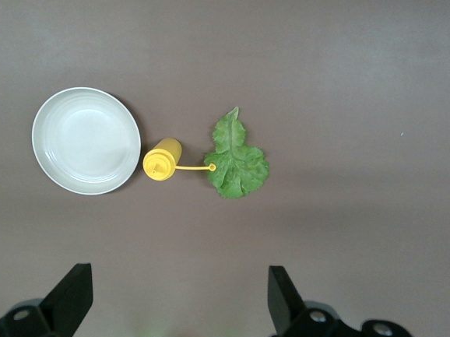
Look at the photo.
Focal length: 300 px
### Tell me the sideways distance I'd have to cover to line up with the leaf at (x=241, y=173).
right: 8.9 cm

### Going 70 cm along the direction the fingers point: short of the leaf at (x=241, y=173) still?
no

